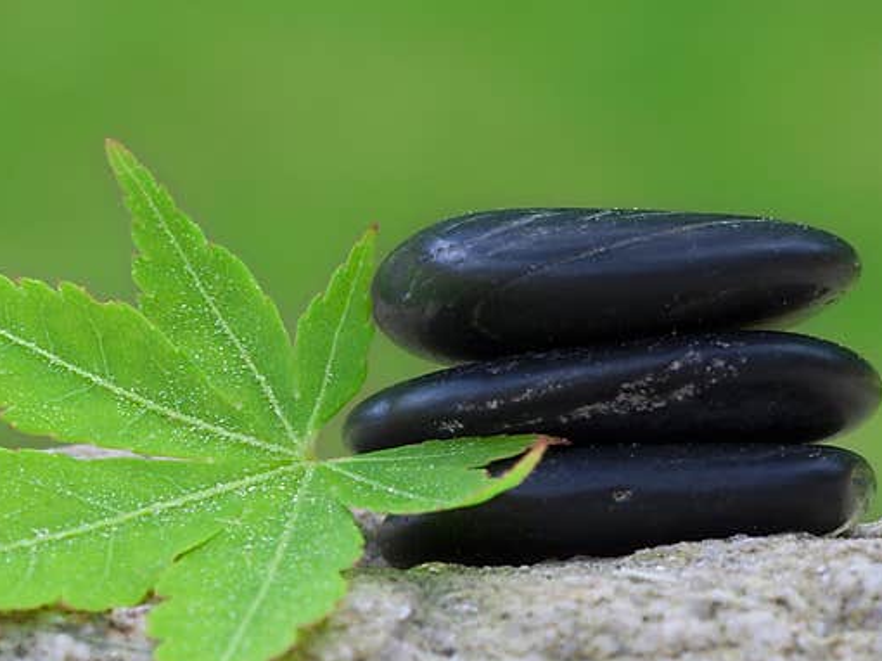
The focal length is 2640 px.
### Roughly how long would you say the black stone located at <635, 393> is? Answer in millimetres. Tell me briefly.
around 45 mm

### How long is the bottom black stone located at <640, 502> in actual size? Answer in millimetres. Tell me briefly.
42 mm.

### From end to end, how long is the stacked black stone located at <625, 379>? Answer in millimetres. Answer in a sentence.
I make the stacked black stone located at <625, 379> about 44 mm.

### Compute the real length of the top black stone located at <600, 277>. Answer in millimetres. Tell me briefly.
41 mm or so.

